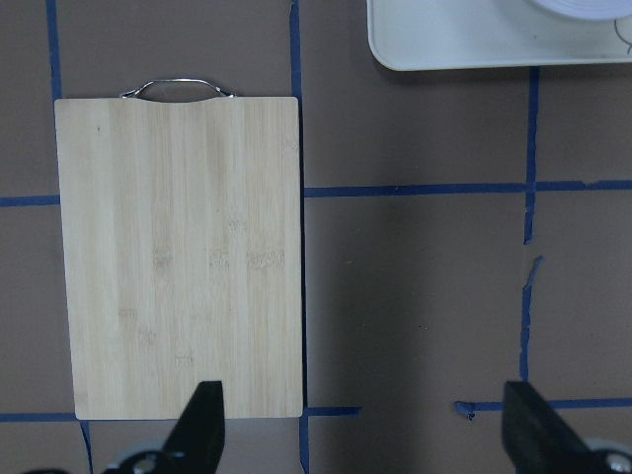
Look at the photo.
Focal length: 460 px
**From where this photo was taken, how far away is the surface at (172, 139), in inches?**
around 18.2in

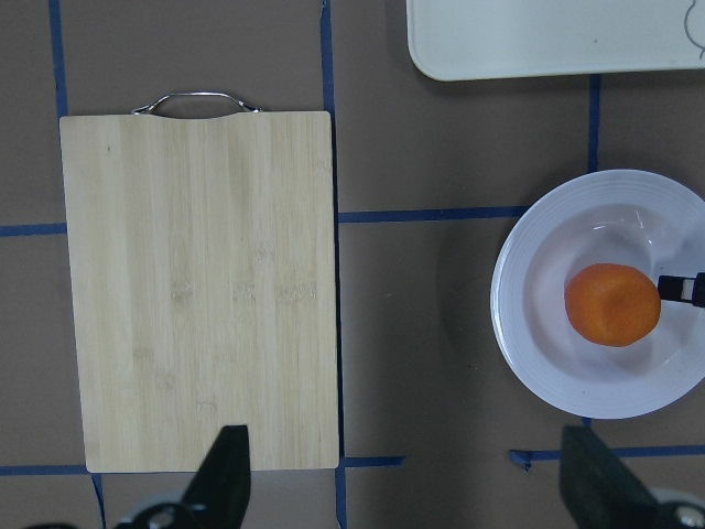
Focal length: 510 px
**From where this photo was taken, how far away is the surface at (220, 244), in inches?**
around 18.5in

